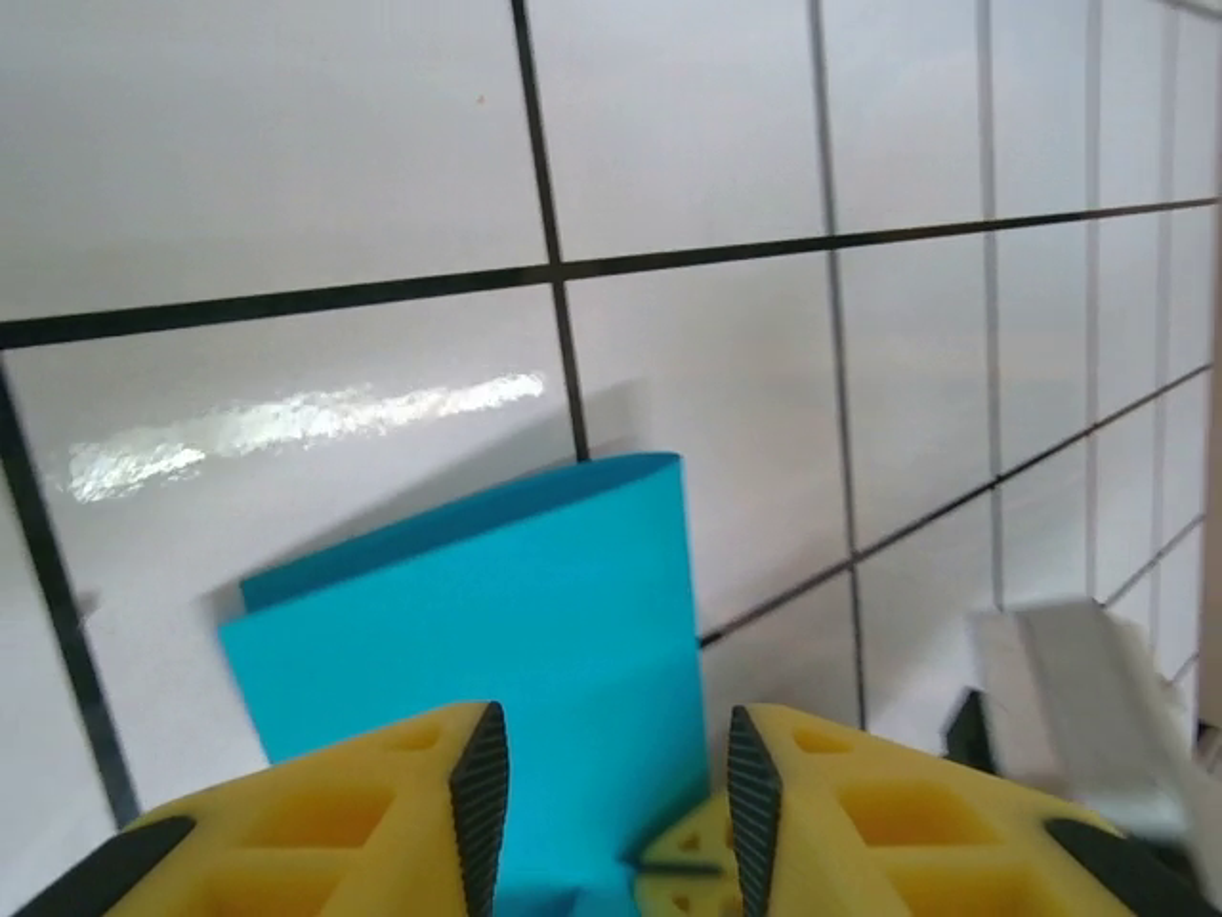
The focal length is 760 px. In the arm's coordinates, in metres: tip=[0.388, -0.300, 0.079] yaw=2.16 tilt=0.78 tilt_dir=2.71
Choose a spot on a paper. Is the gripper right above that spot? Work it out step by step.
Paper: pixel (499, 612)
Going straight down, the gripper lands at: (407, 627)
Error right in the image ≈ 0.020 m
Error up in the image ≈ 0.000 m
Image right, in the arm's axes = (cos(yaw), sin(yaw)) = (cos(2.16), sin(2.16)) = (-0.556, 0.831)
Image up, in the arm's axes = (-sin(yaw), cos(yaw)) = (-0.831, -0.556)
Move = error right × image right + error up × image up = 0.020 × (-0.556, 0.831) + 0.000 × (-0.831, -0.556) = (-0.011, 0.017) m
New position = tip + move = (0.388, -0.300) + (-0.011, 0.017) = (0.377, -0.283) m
Distance to move = √((-0.011)² + 0.017²) = 0.02025 m
Lined up (within 0.02 m)? 0.02025 ≥ 0.02, so no
